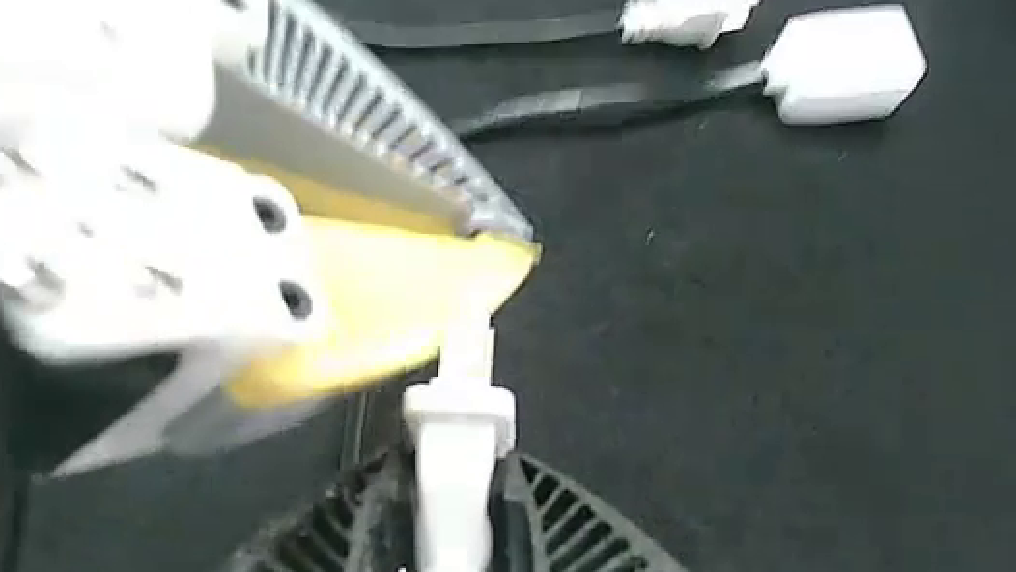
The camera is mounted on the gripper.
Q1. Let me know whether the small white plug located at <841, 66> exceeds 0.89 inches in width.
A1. Yes.

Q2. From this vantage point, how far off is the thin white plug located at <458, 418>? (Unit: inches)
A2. The thin white plug located at <458, 418> lies at roughly 5 inches from the camera.

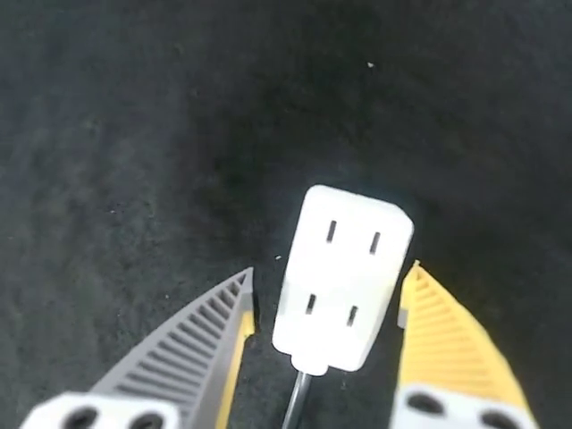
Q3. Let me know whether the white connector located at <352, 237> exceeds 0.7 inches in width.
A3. Yes.

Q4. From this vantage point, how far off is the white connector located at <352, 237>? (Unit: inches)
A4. The white connector located at <352, 237> lies at roughly 4 inches from the camera.

